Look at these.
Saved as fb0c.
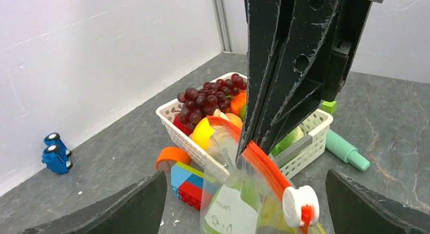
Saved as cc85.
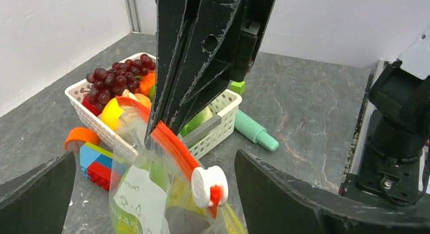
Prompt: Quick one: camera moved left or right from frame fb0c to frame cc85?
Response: Right.

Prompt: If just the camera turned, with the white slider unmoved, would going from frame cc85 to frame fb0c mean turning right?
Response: No.

